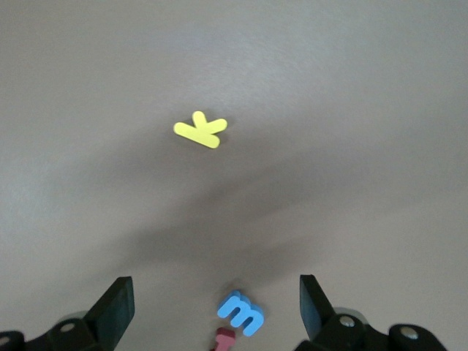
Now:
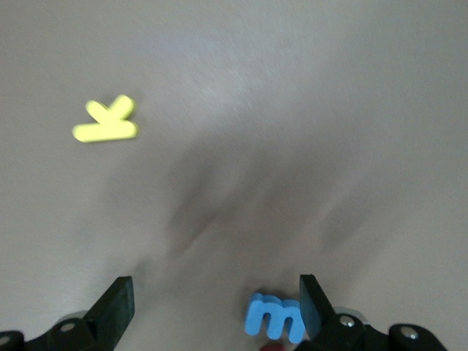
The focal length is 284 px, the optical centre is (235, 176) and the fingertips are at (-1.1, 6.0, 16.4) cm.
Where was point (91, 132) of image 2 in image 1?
[186, 130]
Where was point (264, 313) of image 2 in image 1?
[235, 307]
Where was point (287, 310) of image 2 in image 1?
[252, 311]
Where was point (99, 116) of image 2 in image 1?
[198, 123]
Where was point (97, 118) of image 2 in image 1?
[196, 124]
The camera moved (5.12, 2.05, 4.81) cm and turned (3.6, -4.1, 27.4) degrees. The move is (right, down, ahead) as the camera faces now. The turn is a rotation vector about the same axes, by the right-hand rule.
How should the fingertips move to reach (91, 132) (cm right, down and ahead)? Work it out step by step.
In image 1: (186, 130)
Lens distortion: small
With the camera's turn undone = (186, 130) rotated by (-3.6, 4.1, -27.4) degrees = (195, 170)
Parallax in x = 195 - 91 = 104 px
Pixels from centre = 195 - 235 = -40 px
Depth = (focal length × move right - pixels from centre × move ahead) / parallax = (284 × 5.12 - (-40) × 4.81) / 104 = (1454.08 - (-192.4)) / 104 = 1646.48 / 104 = 15.8 cm
Right of the camera = (x - centre x) × depth / focal length = (91 - 235) × 15.8 / 284 = -8.0 cm
Down from the camera = (y - centre y) × depth / focal length = (132 - 176) × 15.8 / 284 = -2.4 cm
Offset = (right, down, depth) - fingertips = (-8.0, -2.4, 15.8) - (-1.1, 6.0, 16.4) = (-6.9, -8.4, -0.6) cm
Between the fingers? no
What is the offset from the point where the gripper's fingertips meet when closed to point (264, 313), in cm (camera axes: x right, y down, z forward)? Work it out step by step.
In image 1: (235, 307)
Lens distortion: small
With the camera's turn undone = (235, 307) rotated by (-3.6, 4.1, -27.4) degrees = (322, 310)
Parallax in x = 322 - 264 = 58 px
Pixels from centre = 322 - 235 = 87 px
Depth = (focal length × move right - pixels from centre × move ahead) / parallax = (284 × 5.12 - 87 × 4.81) / 58 = (1454.08 - 418.47) / 58 = 1035.61 / 58 = 17.9 cm
Right of the camera = (x - centre x) × depth / focal length = (264 - 235) × 17.9 / 284 = 1.8 cm
Down from the camera = (y - centre y) × depth / focal length = (313 - 176) × 17.9 / 284 = 8.6 cm
Offset = (right, down, depth) - fingertips = (1.8, 8.6, 17.9) - (-1.1, 6.0, 16.4) = (2.9, 2.6, 1.5) cm
Between the fingers? no
